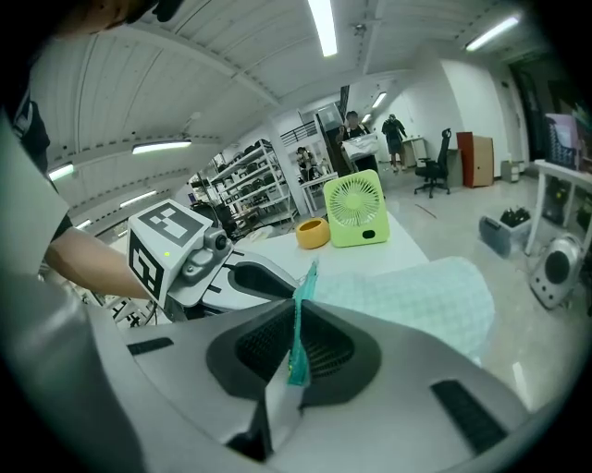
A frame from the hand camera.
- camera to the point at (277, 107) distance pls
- 8.5ft
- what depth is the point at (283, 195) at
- 10.1ft
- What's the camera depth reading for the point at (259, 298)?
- 0.4ft
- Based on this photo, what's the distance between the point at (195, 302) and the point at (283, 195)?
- 10.3ft
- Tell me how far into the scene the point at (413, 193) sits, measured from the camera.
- 7.2ft
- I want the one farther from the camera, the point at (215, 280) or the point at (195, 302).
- The point at (215, 280)
